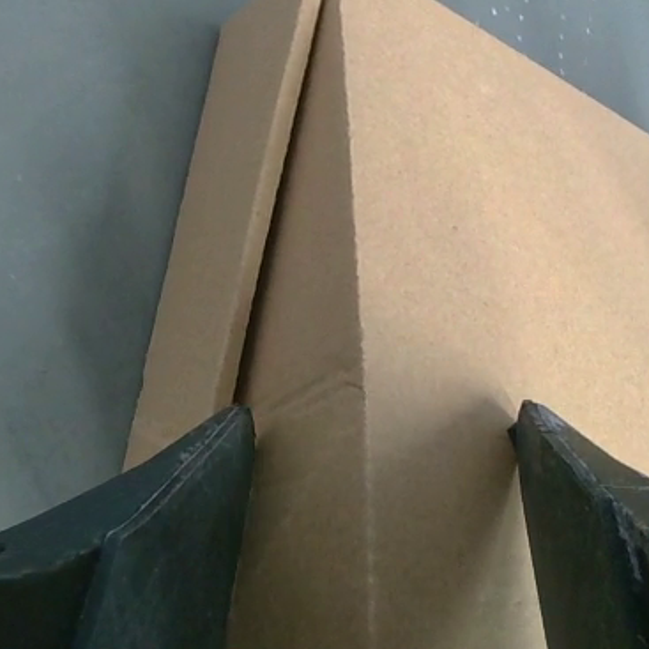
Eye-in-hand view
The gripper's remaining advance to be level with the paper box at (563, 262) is 5 cm.
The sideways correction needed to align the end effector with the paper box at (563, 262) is 5 cm right.
